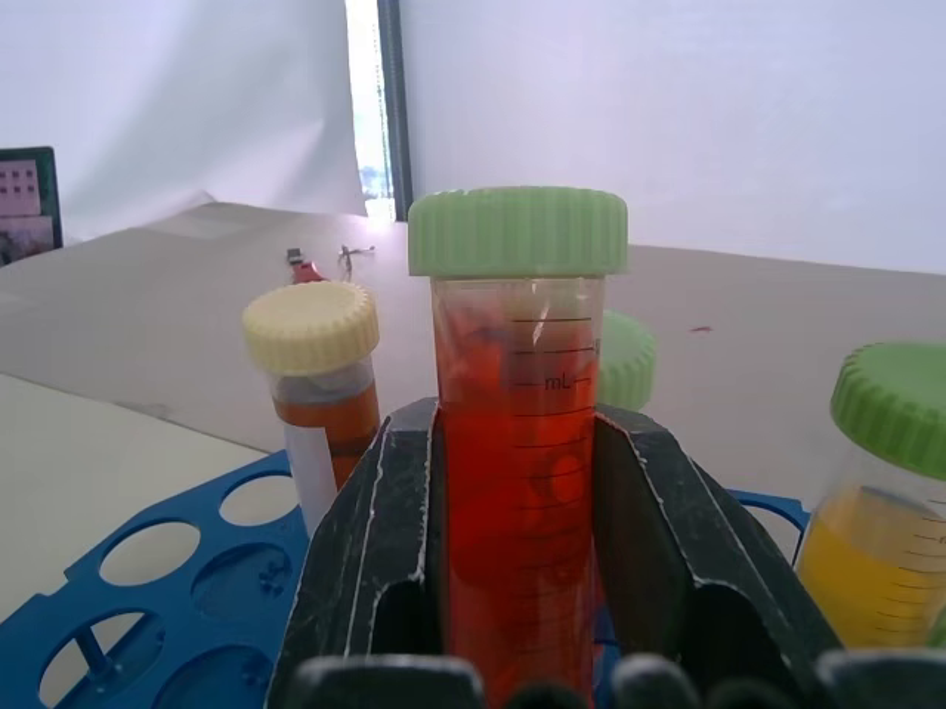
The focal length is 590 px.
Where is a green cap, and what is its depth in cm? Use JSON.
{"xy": [504, 232], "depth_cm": 7.7}
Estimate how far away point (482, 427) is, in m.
0.084
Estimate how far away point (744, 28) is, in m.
0.671
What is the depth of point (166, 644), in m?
0.130
